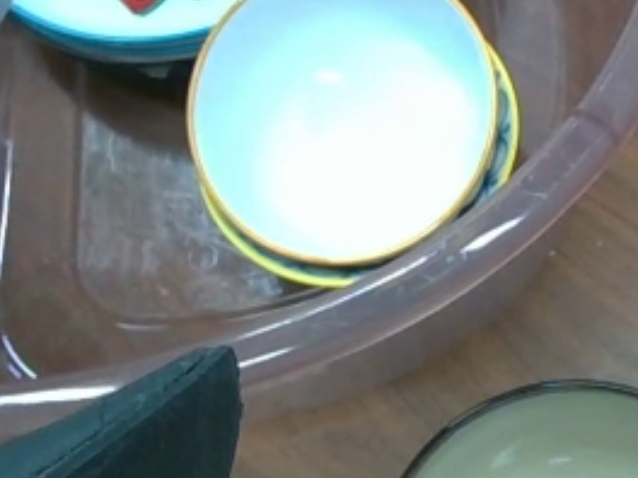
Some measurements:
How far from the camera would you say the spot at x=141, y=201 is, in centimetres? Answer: 43 centimetres.
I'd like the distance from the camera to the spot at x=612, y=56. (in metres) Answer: 0.23 metres.
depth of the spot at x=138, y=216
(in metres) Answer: 0.43 metres.
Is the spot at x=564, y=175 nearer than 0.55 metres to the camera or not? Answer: Yes.
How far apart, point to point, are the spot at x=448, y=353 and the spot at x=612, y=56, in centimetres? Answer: 17 centimetres.
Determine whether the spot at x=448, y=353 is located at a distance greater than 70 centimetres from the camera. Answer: No.
